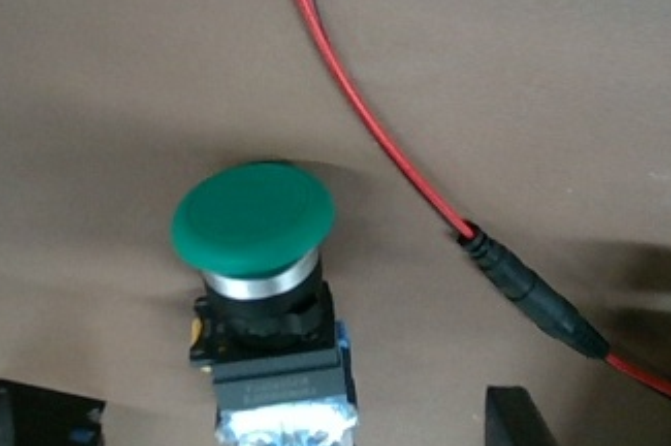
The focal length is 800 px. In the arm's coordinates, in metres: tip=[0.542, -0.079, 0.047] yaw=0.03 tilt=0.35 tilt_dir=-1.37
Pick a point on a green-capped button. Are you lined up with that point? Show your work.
Green-capped button: at (259, 310)
Spot straight below the gripper: (252, 316)
Gap right in the picture ~ 0.002 m
Gap up in the picture ~ 0.002 m
Picture right, in the arm's axes = (cos(yaw), sin(yaw)) = (cos(0.03), sin(0.03)) = (1.000, 0.030)
Picture up, in the arm's axes = (-sin(yaw), cos(yaw)) = (-0.030, 1.000)
Move = gap right * picture right + gap up * picture up = 0.002 * (1.000, 0.030) + 0.002 * (-0.030, 1.000) = (0.002, 0.002) m
Target = tip + move = (0.542, -0.079) + (0.002, 0.002) = (0.544, -0.077) m
Length of the move = sqrt(0.002**2 + 0.002**2) = 0.003 m
Lined up (within 0.02 m)? 0.003 < 0.02, so yes
